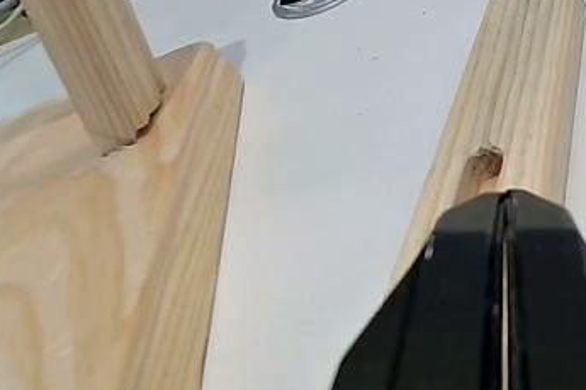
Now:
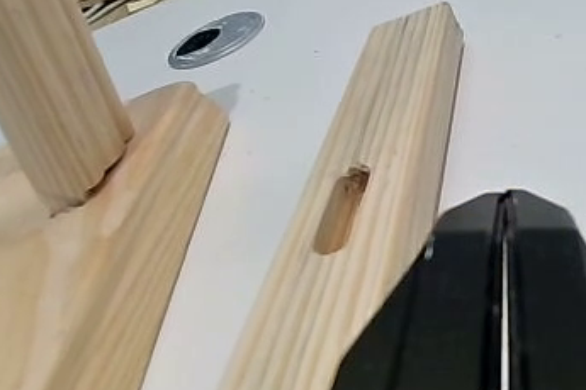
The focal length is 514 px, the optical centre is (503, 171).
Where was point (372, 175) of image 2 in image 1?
[506, 159]
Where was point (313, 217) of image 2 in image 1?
[445, 198]
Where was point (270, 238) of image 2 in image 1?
[386, 208]
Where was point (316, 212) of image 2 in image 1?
[448, 193]
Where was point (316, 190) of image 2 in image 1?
[446, 169]
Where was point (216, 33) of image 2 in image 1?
out of view
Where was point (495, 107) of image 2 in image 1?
out of view
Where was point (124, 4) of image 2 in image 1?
out of view
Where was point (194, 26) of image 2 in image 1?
out of view
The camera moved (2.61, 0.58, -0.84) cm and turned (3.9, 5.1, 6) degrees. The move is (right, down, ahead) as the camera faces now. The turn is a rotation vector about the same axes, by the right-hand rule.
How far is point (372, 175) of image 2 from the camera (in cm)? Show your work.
Same point in image 1: (506, 159)
Lens distortion: small
With the camera's turn undone = (506, 159) rotated by (-3.9, -5.1, -6) degrees = (461, 196)
Parallax in x = 461 − 372 = 89 px
Pixels from centre = 461 − 503 = -42 px
Depth = (focal length × move right − pixels from centre × move ahead) / parallax = (514 × 2.61 − (-42) × (-0.84)) / 89 = (1341.54 − 35.28) / 89 = 1306.26 / 89 = 14.7 cm
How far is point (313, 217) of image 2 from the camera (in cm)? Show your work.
Same point in image 1: (445, 198)
Lens distortion: small
With the camera's turn undone = (445, 198) rotated by (-3.9, -5.1, -6) degrees = (403, 242)
Parallax in x = 403 − 313 = 90 px
Pixels from centre = 403 − 503 = -100 px
Depth = (focal length × move right − pixels from centre × move ahead) / parallax = (514 × 2.61 − (-100) × (-0.84)) / 90 = (1341.54 − 84) / 90 = 1257.54 / 90 = 14.0 cm
